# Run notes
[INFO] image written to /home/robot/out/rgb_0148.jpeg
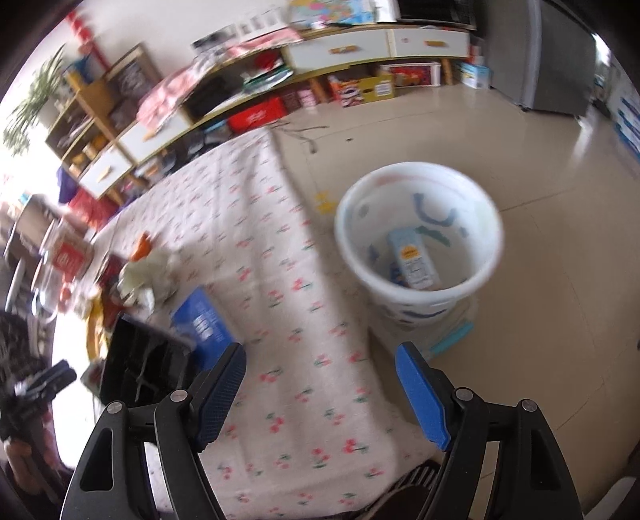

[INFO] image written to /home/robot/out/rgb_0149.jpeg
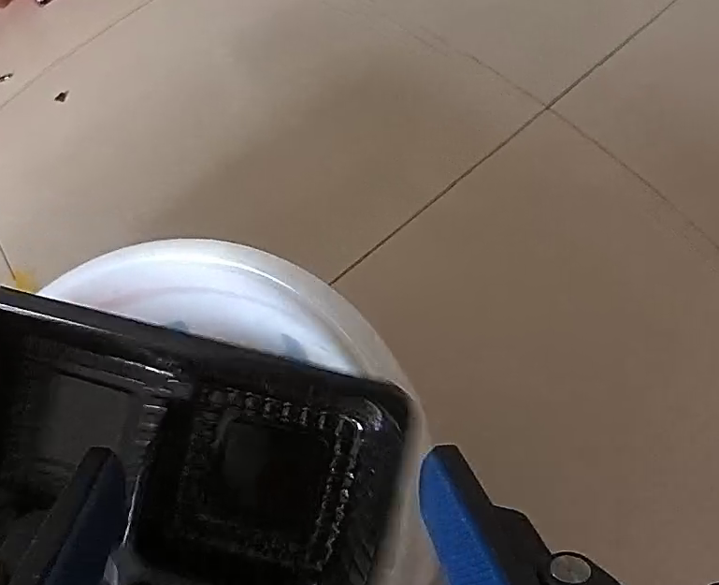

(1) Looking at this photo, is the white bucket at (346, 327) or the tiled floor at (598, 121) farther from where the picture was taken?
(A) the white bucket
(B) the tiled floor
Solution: (B)
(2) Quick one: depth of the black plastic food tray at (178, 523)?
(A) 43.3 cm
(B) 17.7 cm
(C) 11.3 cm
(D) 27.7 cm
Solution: (C)
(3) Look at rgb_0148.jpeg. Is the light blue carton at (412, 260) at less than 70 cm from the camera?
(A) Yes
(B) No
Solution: (A)
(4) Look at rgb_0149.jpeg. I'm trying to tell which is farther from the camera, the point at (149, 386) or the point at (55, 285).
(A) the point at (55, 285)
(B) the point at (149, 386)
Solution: (A)
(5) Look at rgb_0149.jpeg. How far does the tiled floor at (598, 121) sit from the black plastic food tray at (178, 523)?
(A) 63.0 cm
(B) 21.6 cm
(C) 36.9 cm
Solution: (A)
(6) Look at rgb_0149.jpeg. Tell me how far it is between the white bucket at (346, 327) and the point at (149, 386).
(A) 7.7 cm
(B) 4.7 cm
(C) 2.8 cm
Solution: (A)
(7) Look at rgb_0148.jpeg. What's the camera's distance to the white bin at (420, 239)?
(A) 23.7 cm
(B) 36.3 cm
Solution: (B)
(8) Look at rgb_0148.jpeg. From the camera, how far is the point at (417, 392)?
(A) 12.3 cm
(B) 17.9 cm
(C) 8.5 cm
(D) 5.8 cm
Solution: (C)
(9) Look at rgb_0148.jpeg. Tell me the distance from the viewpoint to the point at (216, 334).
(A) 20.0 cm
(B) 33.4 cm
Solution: (A)
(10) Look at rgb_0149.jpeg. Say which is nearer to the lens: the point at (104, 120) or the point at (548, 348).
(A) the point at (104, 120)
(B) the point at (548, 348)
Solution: (B)
